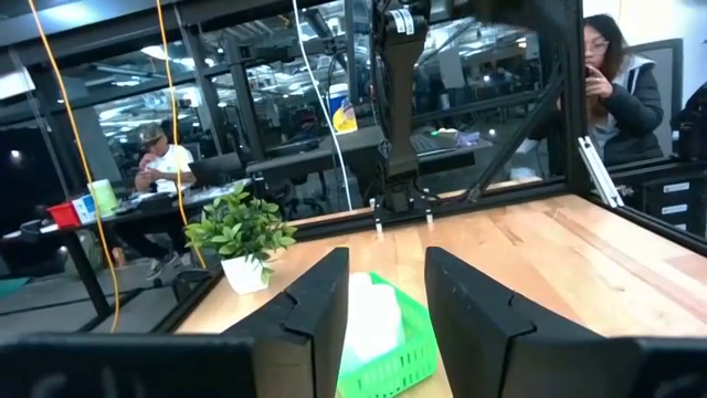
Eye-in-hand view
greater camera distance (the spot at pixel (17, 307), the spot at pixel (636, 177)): The spot at pixel (17, 307).
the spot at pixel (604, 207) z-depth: 0.64 metres.
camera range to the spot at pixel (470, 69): 3.01 metres.
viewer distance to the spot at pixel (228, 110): 3.43 metres.
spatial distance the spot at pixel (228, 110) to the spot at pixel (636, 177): 3.37 metres.
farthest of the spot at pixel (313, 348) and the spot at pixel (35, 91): The spot at pixel (35, 91).
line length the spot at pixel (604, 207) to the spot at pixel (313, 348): 0.73 metres.
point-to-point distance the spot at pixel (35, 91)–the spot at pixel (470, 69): 4.08 metres.
